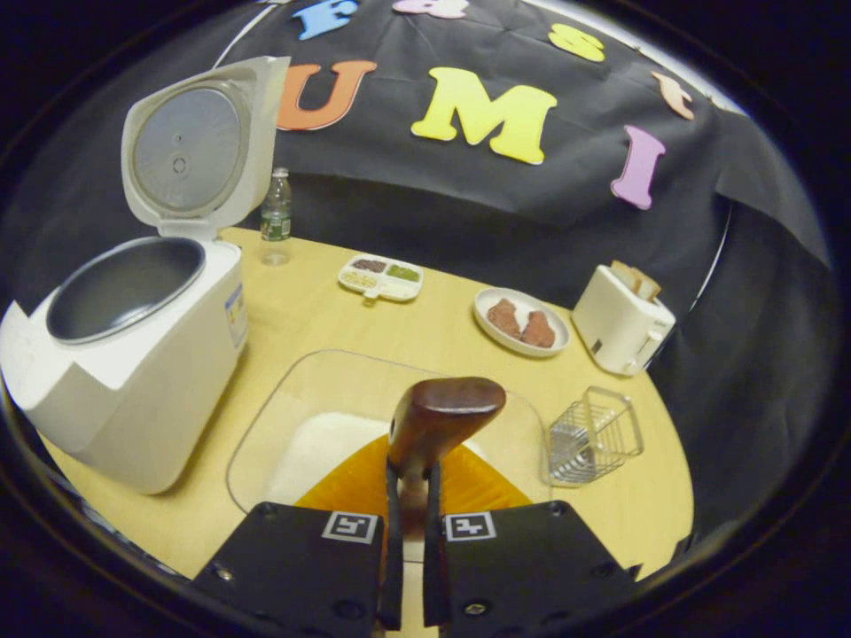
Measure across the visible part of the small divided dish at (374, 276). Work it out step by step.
True size ≈ 16.6 cm
Opposite edges: (340, 270), (420, 287)
Size in pixels = sqrt((420 - 340)^2 + (287 - 270)^2) = 82 px
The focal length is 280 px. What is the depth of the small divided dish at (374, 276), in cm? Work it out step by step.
Depth = focal length * true size / size in pixels = 280 * 16.6 / 82 = 56.7 cm
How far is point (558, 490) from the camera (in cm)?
24.4
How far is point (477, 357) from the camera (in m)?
0.418
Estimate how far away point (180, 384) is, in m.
0.169
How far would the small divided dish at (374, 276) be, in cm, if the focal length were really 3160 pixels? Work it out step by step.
Depth = focal length * true size / size in pixels = 3160 * 16.6 / 82 = 639.7 cm
